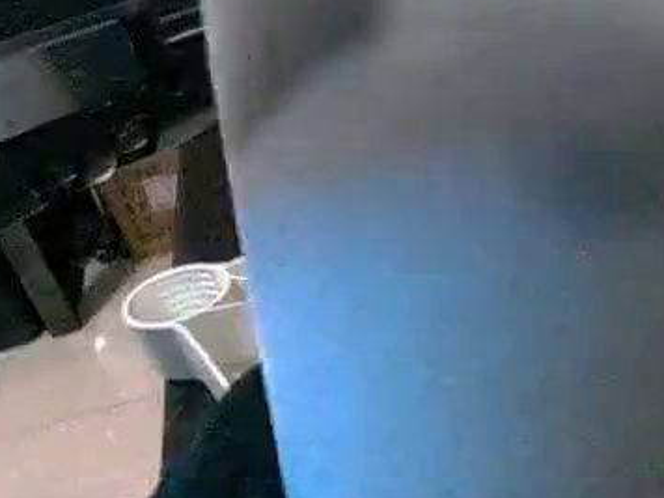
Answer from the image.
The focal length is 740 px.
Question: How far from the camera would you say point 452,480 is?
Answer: 56mm

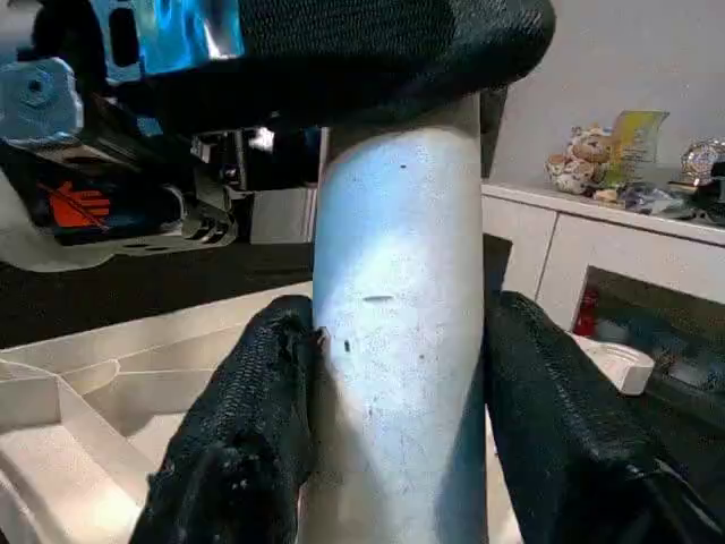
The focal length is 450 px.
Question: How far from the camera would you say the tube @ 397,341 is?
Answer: 88mm

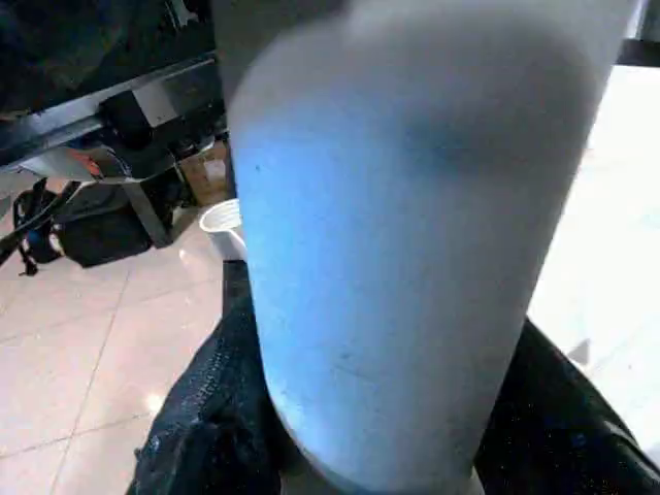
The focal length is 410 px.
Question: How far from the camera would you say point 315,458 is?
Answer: 72mm

